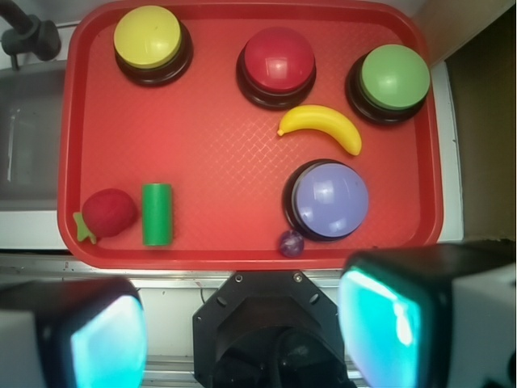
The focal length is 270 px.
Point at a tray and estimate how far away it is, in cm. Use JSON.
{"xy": [189, 133], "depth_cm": 28.9}
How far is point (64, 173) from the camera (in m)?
0.27
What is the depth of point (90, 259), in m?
0.27
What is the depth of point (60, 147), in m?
0.27
